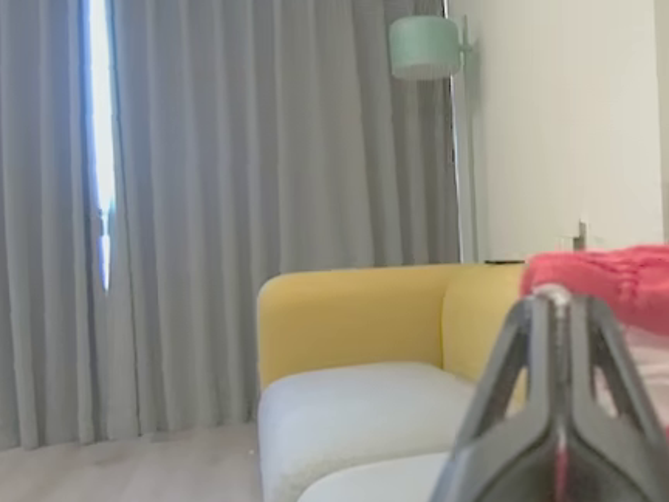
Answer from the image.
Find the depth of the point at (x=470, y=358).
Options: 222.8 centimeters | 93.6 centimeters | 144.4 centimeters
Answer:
222.8 centimeters
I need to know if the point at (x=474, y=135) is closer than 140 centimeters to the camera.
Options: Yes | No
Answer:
No
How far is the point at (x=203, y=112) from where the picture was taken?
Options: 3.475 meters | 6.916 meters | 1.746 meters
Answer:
3.475 meters
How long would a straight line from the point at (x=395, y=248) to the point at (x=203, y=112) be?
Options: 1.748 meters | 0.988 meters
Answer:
0.988 meters
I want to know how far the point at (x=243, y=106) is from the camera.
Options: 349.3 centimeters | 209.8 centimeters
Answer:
349.3 centimeters
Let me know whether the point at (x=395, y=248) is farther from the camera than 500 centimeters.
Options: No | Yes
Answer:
No
